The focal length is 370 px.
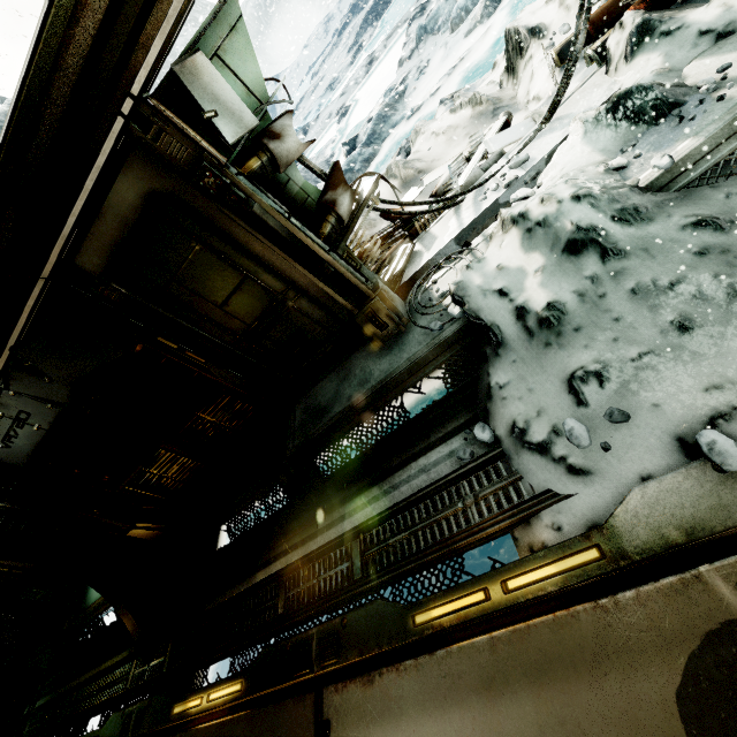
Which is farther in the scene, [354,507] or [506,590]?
[354,507]

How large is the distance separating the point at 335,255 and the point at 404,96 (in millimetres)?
11510

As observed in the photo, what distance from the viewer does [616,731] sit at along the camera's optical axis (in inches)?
68.2

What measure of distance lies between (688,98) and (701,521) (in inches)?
111

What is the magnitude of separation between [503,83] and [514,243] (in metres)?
4.88

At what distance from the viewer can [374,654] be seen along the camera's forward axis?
2.75 meters

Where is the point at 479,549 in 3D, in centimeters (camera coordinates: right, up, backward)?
(143, -233, -474)

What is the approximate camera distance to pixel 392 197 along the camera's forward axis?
6.39 metres

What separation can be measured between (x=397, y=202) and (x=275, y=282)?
1625 millimetres

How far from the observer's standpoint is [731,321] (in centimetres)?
209

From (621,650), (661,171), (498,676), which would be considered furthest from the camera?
(661,171)

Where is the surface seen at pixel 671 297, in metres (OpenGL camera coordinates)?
(1.86, 0.43, -2.25)

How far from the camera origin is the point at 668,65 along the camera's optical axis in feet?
9.25

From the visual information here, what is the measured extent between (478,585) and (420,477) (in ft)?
3.26

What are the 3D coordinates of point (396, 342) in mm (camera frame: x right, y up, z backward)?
(287, 263, -3742)

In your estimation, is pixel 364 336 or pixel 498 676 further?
pixel 364 336

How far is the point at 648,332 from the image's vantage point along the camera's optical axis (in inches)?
90.0

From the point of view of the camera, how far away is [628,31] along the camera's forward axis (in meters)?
3.12

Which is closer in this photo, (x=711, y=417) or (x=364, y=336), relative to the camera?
(x=711, y=417)

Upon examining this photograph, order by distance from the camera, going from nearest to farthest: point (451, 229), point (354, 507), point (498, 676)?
point (498, 676) < point (354, 507) < point (451, 229)

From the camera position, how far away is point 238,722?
344cm

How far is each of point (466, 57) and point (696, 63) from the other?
9.14m

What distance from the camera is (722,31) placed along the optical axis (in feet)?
8.59
